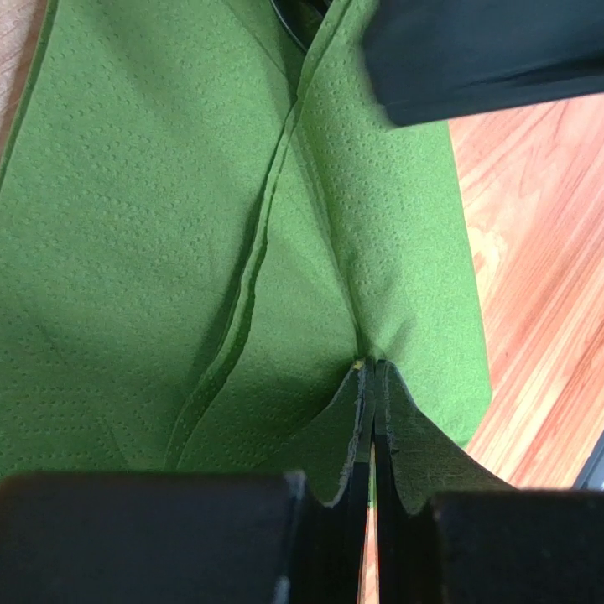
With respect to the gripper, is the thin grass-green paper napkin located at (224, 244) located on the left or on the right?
left
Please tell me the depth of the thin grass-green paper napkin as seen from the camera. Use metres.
0.114 metres
